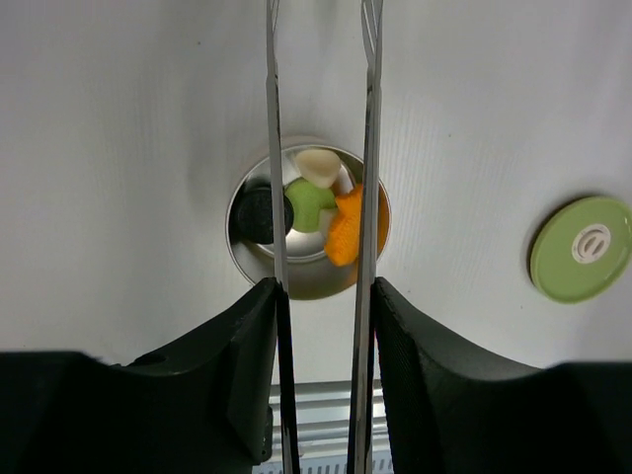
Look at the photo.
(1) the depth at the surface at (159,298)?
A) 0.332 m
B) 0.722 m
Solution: A
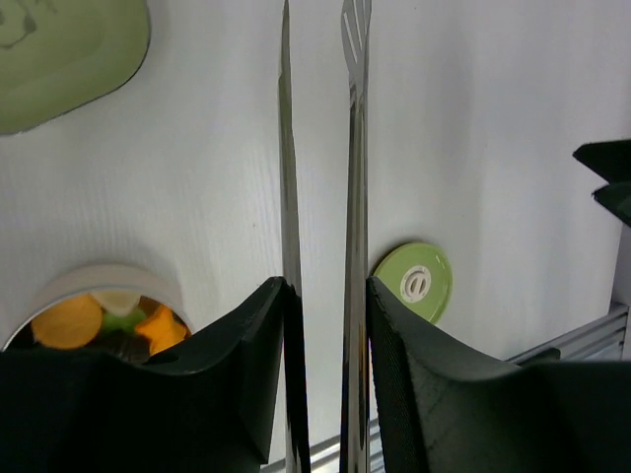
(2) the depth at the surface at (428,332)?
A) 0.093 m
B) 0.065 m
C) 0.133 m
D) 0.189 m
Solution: A
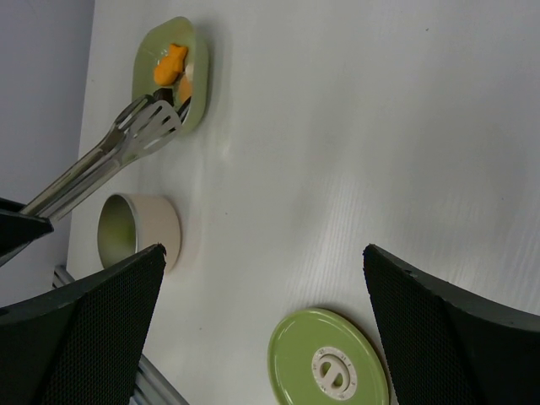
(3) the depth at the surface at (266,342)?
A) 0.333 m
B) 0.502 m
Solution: A
